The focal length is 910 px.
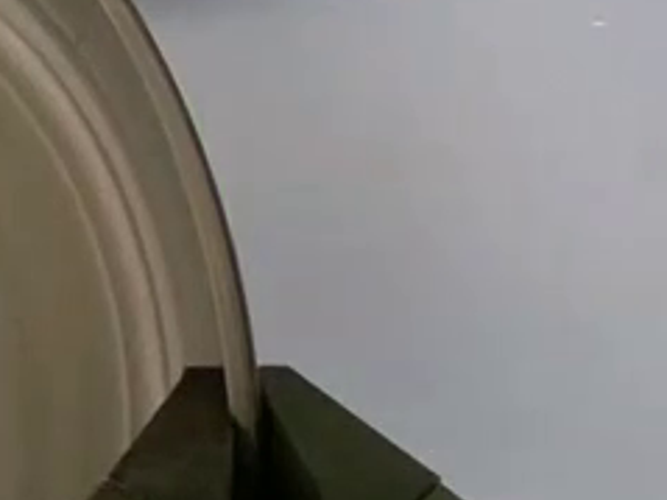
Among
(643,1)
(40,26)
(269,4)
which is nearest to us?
(40,26)

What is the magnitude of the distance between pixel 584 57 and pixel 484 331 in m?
0.072

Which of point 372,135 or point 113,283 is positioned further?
point 372,135

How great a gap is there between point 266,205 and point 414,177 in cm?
4.1

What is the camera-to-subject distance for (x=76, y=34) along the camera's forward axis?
0.119 metres

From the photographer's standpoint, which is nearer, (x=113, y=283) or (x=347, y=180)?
(x=113, y=283)

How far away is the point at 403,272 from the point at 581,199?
0.150 feet

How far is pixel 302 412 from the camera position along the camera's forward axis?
0.303ft

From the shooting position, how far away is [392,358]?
0.239 metres

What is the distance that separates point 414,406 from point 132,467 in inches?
6.54

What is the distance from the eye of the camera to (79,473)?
0.421 ft

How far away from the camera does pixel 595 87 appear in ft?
0.774

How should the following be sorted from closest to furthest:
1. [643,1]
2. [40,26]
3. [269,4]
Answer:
[40,26]
[643,1]
[269,4]

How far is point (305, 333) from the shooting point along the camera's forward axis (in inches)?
9.69

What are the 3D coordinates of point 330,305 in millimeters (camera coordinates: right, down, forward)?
(-2, 15, 245)

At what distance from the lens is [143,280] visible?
12.3 cm

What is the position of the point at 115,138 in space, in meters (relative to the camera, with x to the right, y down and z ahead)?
(-0.030, -0.015, 0.121)

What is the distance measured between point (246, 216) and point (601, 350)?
9.6 centimetres

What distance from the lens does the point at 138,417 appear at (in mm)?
125

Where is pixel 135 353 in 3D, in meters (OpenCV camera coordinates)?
(-0.028, 0.015, 0.125)

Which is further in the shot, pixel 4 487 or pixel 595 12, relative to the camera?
pixel 595 12

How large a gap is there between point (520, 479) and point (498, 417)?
1.5 cm

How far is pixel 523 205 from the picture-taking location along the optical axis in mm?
236
